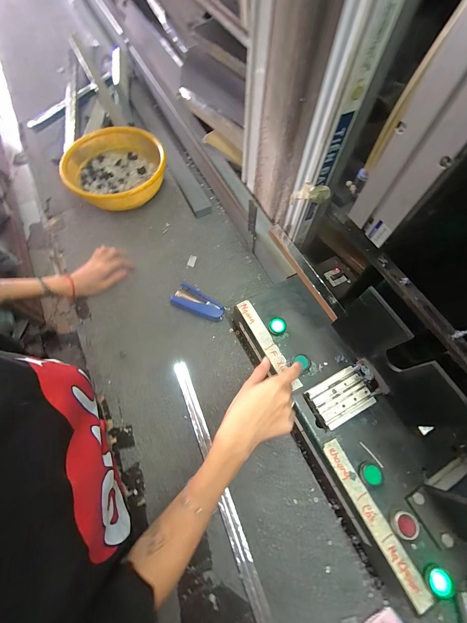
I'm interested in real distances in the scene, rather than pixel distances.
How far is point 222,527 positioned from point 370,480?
22.6 centimetres

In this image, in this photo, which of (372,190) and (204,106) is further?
(204,106)

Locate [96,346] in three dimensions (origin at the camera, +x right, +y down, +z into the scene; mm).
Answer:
(-266, 68, 496)

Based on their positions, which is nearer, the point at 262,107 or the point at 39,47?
the point at 262,107

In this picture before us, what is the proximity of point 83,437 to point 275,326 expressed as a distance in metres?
0.296

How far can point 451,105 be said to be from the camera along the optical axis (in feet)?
0.576

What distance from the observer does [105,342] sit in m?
0.499

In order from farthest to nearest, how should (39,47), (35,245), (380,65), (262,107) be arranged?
(35,245), (39,47), (262,107), (380,65)

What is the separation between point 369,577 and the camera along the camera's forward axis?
0.367 meters

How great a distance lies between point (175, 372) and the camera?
1.563 feet

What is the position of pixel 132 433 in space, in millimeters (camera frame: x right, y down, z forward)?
(-174, 210, 440)

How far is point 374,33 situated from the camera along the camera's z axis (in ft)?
0.734

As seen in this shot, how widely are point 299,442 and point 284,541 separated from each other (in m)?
0.135

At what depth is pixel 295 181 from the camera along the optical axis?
0.395 meters

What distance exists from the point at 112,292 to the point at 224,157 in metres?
0.389

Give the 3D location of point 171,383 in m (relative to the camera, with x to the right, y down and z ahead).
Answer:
(-0.114, 0.132, 0.471)

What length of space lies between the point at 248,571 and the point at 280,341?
0.327 m

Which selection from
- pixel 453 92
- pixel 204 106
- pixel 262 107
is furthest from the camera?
pixel 204 106

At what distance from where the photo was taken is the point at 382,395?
0.382 metres

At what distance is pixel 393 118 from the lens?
0.213m

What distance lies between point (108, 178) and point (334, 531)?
32.85 inches

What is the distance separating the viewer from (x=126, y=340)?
0.502 meters
